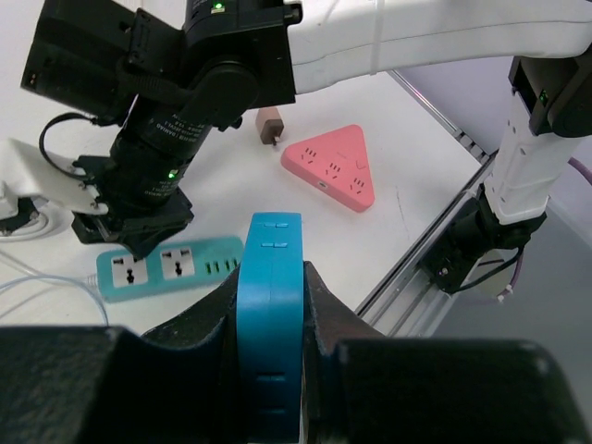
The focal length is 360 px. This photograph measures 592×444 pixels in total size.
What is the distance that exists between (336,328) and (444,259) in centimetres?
52.5

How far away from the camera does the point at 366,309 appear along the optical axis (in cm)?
49.2

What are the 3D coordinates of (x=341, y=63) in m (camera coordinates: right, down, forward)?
(0.029, -0.098, 0.219)

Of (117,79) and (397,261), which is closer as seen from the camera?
(117,79)

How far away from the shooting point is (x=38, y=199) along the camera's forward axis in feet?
0.80

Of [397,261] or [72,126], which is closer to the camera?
[72,126]

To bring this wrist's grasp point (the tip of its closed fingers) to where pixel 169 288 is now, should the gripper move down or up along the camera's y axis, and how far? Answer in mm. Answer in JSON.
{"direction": "down", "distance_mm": 53}

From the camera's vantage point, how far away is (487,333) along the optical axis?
0.54m

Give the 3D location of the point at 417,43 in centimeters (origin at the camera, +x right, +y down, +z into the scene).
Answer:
(7.4, -10.8, 21.5)

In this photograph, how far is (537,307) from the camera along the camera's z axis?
1.946 ft

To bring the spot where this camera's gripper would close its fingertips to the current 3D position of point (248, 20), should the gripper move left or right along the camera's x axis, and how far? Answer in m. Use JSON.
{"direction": "left", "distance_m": 0.019}

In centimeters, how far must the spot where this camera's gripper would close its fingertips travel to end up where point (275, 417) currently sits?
6.1

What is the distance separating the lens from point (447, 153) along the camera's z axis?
0.69m

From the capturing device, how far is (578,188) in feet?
2.28

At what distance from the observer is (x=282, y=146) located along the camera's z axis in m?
0.56

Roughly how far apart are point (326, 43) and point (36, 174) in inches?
8.11

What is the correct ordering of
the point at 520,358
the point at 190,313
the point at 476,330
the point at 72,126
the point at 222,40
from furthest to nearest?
the point at 476,330 → the point at 72,126 → the point at 222,40 → the point at 190,313 → the point at 520,358

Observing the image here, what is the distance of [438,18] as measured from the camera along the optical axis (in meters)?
0.20

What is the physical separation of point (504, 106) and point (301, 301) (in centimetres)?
77.4

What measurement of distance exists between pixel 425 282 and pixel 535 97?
308 mm

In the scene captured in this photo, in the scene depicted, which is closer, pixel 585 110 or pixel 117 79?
pixel 117 79

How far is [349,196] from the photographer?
529 millimetres

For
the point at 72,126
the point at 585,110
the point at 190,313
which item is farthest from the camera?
the point at 72,126

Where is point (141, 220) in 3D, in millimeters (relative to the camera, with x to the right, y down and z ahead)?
(-128, -3, 301)

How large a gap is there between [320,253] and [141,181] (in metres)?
0.28

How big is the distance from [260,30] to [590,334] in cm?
72.4

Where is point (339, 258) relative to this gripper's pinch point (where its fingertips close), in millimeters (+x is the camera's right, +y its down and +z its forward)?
(70, 30, 361)
